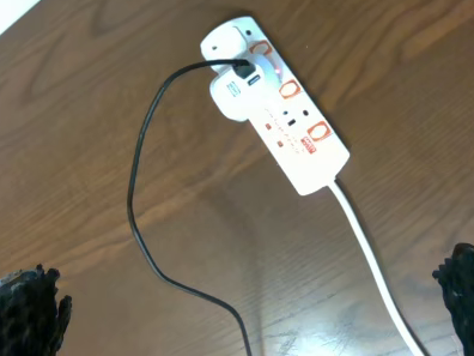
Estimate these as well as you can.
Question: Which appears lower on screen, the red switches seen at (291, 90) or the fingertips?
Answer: In the shot, the fingertips appear lower than the red switches seen at (291, 90).

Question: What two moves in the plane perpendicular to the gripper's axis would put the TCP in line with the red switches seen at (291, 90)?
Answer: The alignment correction needed for the red switches seen at (291, 90) in the end effector's frame is 0.054 m right and 0.043 m down.

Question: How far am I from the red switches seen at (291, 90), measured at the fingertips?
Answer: Around 0.331 m to the red switches seen at (291, 90).

